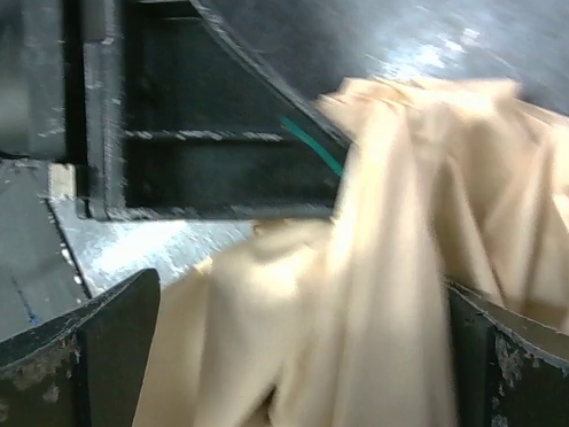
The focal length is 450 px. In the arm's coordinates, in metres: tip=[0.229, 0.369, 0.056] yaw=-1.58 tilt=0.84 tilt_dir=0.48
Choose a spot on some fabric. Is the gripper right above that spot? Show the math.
Fabric: at (295, 387)
Going straight down, the gripper lands at: (286, 280)
Gap right in the picture ≈ 0.016 m
Gap up in the picture ≈ -0.022 m
Picture right, in the arm's axes = (cos(yaw), sin(yaw)) = (cos(-1.58), sin(-1.58)) = (-0.009, -1.000)
Picture up, in the arm's axes = (-sin(yaw), cos(yaw)) = (1.000, -0.009)
Move = gap right · picture right + gap up · picture up = 0.016 · (-0.009, -1.000) + (-0.022) · (1.000, -0.009) = (-0.022, -0.016) m
Goal = tip + move = (0.229, 0.369) + (-0.022, -0.016) = (0.207, 0.353) m
Length of the move = √((-0.022)² + (-0.016)²) = 0.027 m
Lined up (within 0.02 m)? 0.027 ≥ 0.02, so no
